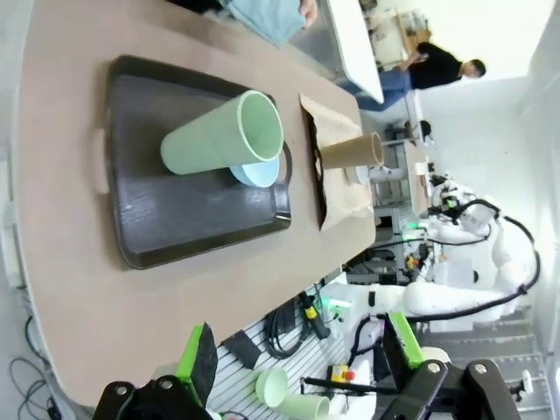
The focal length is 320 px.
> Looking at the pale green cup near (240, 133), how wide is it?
0.073 meters
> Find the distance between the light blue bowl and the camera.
0.539 meters
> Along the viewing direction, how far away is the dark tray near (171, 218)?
0.440 meters
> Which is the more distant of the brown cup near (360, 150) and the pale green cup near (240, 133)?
the brown cup
